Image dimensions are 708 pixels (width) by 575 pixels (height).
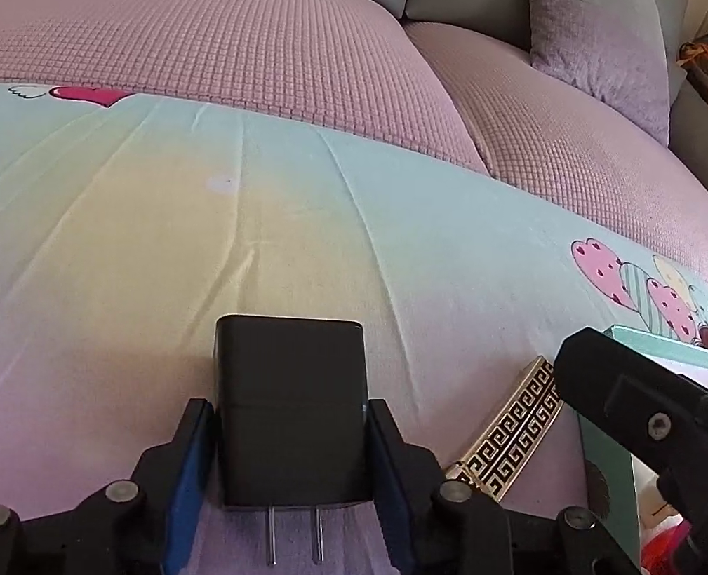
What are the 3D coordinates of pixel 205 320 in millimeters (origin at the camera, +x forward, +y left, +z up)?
(135, 49, -11)

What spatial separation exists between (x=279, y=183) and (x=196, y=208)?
42mm

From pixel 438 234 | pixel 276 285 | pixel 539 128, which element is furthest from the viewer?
pixel 539 128

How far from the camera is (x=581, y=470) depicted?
0.496 ft

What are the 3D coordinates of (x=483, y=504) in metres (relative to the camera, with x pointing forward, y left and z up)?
(0.075, -0.027, -0.042)

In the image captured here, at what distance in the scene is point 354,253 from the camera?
177mm

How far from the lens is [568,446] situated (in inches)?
6.16

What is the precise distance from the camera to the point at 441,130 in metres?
0.33

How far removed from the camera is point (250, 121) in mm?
218

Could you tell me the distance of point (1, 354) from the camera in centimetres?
10.0

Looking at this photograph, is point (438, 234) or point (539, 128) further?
point (539, 128)

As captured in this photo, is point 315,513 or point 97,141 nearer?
point 315,513

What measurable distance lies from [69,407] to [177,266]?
0.06m

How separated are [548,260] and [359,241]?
119 millimetres

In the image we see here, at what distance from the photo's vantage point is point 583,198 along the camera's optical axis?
37.0 centimetres

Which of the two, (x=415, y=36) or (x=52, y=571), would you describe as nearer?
(x=52, y=571)

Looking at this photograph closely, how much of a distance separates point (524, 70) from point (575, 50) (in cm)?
14.8

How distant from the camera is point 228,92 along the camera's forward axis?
0.848 ft

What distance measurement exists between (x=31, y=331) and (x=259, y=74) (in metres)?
0.24

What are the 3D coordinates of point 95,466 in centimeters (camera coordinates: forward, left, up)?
(9.5, 6.9, -5.0)

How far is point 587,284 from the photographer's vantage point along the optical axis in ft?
0.75

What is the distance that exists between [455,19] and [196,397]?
81.3cm

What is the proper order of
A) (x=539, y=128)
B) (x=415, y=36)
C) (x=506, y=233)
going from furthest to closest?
1. (x=415, y=36)
2. (x=539, y=128)
3. (x=506, y=233)
